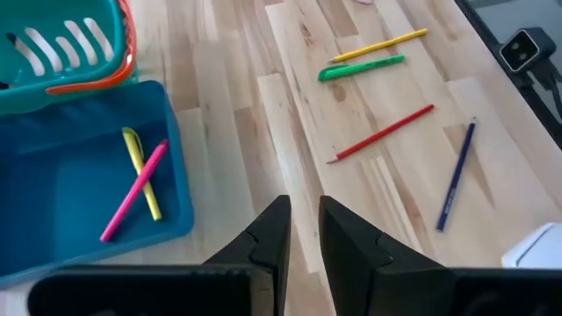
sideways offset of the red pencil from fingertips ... right 190 mm
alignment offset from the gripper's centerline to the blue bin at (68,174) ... left 288 mm; down 86 mm
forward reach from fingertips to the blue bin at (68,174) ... 239 mm
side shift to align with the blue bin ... left 288 mm
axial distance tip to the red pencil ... 303 mm
